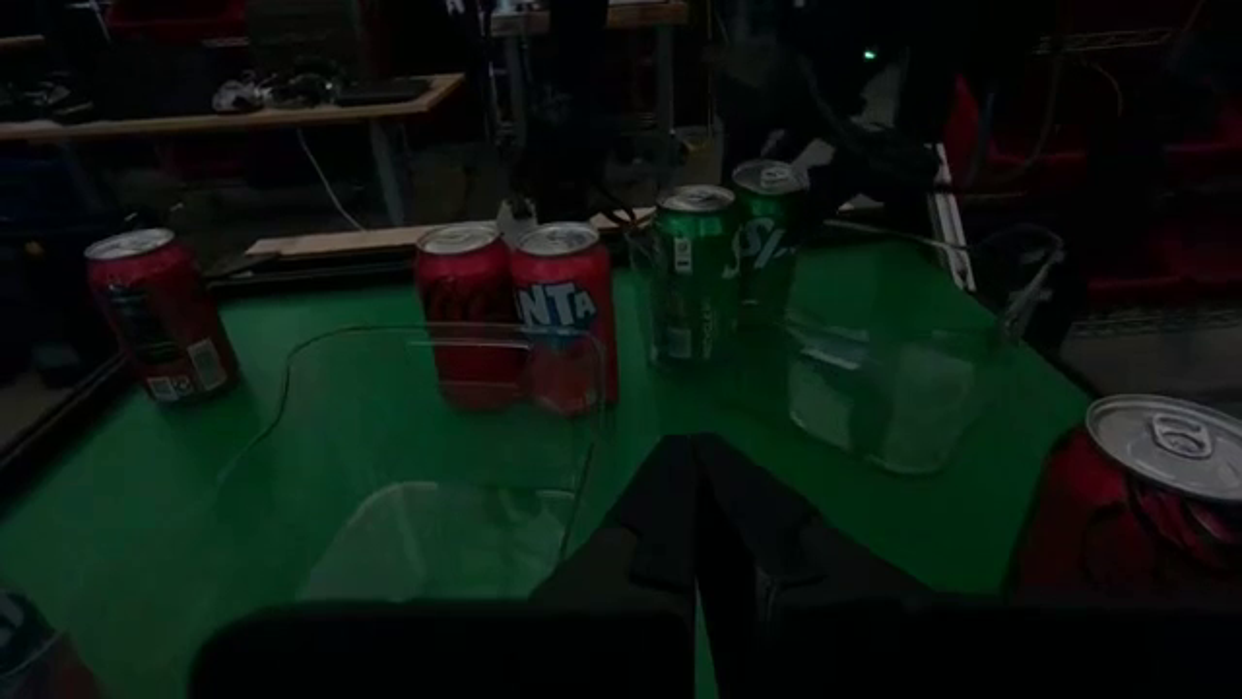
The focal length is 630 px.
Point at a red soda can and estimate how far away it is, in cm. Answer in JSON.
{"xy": [462, 280], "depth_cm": 40.2}
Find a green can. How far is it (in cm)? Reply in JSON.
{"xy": [769, 185], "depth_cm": 44.9}
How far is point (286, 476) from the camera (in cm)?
41.0
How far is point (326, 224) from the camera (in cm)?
291.4
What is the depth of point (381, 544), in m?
0.354
